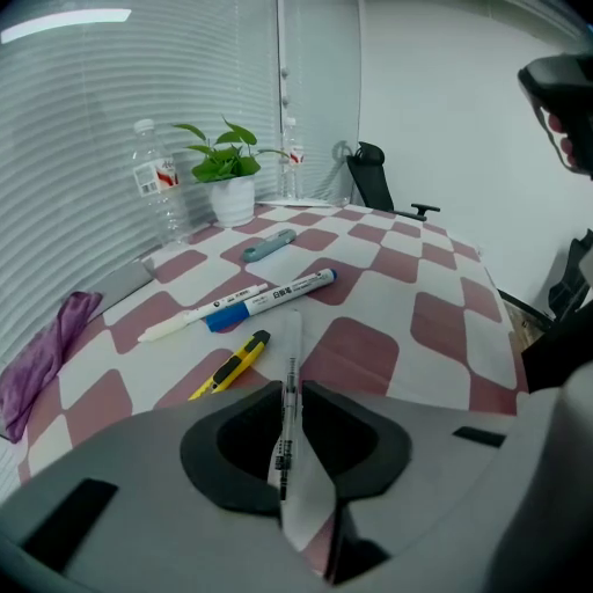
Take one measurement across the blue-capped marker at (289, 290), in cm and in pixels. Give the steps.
True size ≈ 14.2 cm
Opposite edges: (208, 325), (335, 271)
Apparent size = √((335 − 208)² + (325 − 271)²) = 138 px
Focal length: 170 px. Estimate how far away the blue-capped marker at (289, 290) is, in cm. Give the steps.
Distance from the camera = focal length × true size / apparent size = 170 × 14.2 / 138 = 17.5 cm
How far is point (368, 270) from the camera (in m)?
0.220
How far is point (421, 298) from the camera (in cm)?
17.9
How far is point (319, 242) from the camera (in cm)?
28.2
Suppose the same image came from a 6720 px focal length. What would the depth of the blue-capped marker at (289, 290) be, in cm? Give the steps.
Distance from the camera = focal length × true size / apparent size = 6720 × 14.2 / 138 = 691.5 cm
